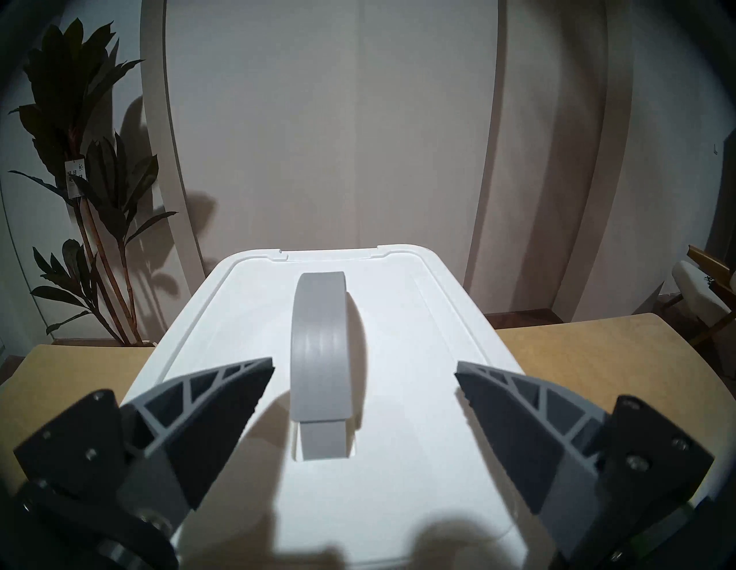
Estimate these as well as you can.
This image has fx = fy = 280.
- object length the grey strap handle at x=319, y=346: 3.5 in
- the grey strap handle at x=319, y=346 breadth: 0.9 in
